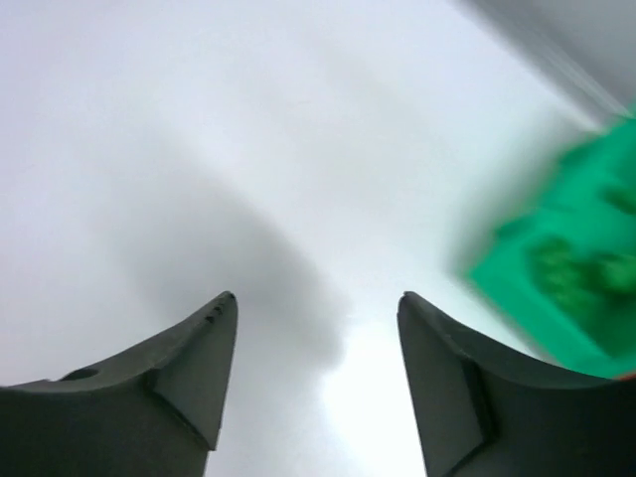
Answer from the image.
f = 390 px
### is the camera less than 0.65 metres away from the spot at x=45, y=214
Yep.

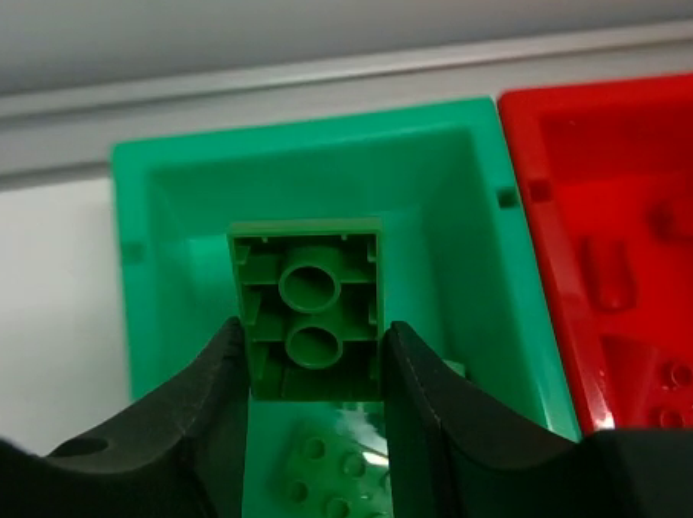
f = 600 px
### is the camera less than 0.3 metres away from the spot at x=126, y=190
Yep.

